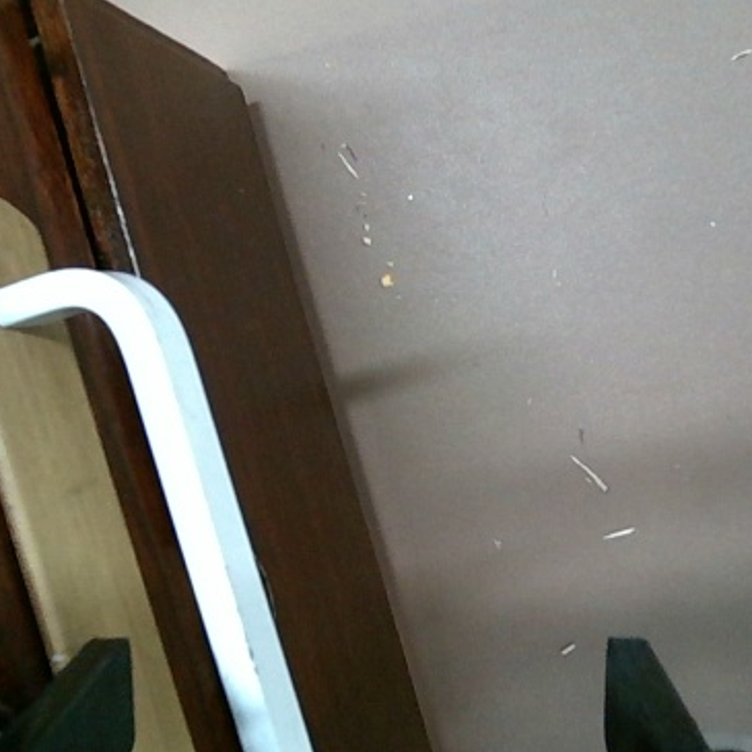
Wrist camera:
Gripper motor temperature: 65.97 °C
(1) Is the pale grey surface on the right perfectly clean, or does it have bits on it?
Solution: It has small bits of debris scattered on it.
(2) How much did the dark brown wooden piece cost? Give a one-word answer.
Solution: Unknown
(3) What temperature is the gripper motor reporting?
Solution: 65.97 °C
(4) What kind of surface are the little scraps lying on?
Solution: A plain, smooth greyish surface
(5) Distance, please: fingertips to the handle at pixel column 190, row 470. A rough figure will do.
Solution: 6 centimeters
